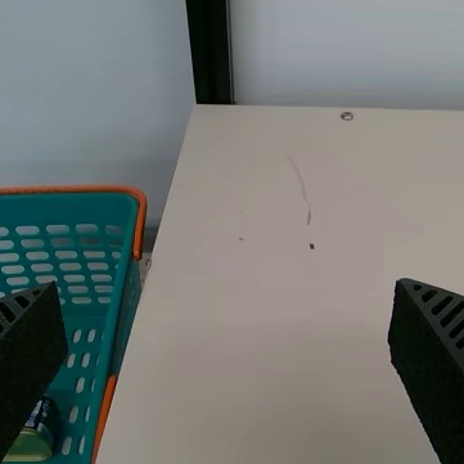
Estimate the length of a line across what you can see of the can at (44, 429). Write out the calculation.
Real span ≈ 6.1 cm
Opposite edges: (26, 461), (56, 409)
Apparent span = √((56 − 26)² + (461 − 409)²) = 60 px
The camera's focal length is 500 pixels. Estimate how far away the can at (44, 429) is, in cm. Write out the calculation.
Distance from the camera = focal length × real span ÷ apparent span = 500 × 6.1 ÷ 60 = 50.8 cm
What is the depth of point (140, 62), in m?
0.566
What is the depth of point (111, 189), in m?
0.523
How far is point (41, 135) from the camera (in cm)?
64.2
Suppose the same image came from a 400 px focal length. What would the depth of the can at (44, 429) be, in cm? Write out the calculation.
Distance from the camera = focal length × real span ÷ apparent span = 400 × 6.1 ÷ 60 = 40.7 cm
